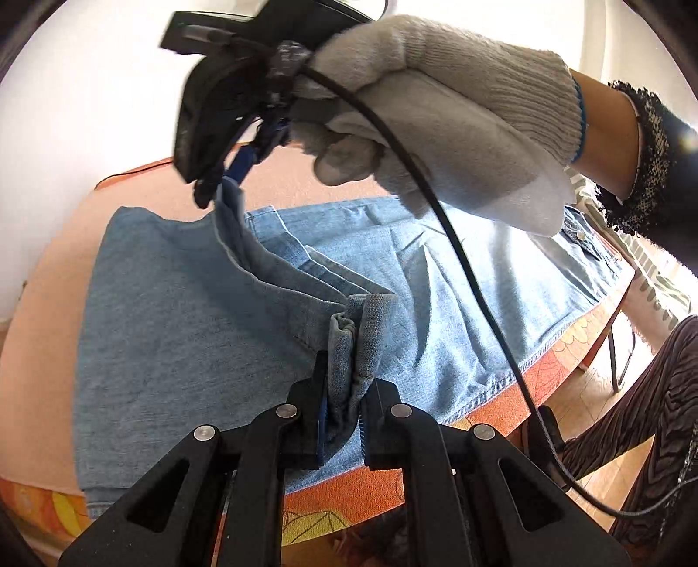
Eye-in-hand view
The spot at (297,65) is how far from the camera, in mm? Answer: 75
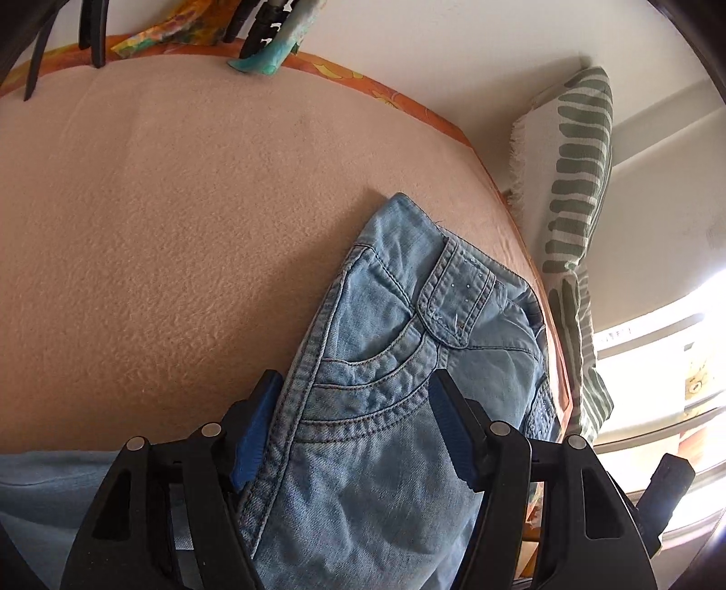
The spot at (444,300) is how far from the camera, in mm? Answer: 187
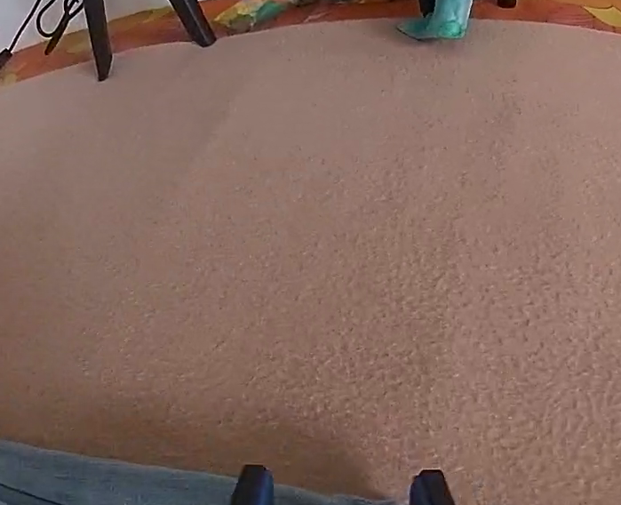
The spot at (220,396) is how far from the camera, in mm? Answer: 159
